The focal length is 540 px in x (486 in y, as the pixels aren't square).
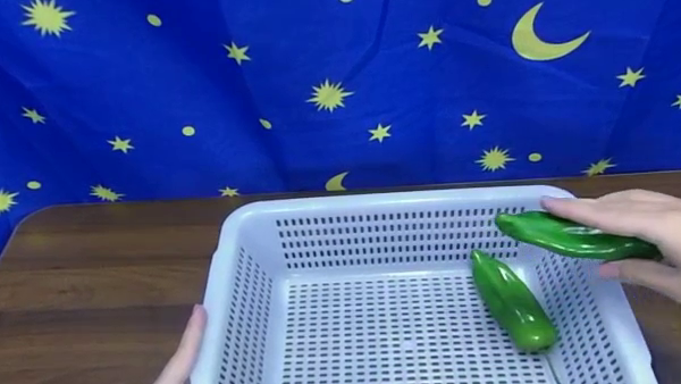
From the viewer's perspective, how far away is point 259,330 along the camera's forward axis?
520 millimetres

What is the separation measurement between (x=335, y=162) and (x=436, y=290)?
20.6 cm

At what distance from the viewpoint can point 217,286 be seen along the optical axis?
0.477m

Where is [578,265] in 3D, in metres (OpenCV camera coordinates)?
(0.214, 0.074, 0.477)

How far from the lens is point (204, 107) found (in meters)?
0.578

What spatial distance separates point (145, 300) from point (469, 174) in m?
0.419

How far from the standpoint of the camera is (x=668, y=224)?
0.338 m

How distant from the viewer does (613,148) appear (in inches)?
24.50

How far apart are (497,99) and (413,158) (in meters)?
0.123

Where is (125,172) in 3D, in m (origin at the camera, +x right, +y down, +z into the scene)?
(-0.262, -0.026, 0.660)

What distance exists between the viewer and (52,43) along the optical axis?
1.670 ft

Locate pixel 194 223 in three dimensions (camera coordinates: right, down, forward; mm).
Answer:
(-187, 44, 686)

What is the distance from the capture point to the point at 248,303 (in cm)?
51.4

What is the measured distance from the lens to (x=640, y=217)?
0.349 meters

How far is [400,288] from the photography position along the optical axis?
0.565 meters
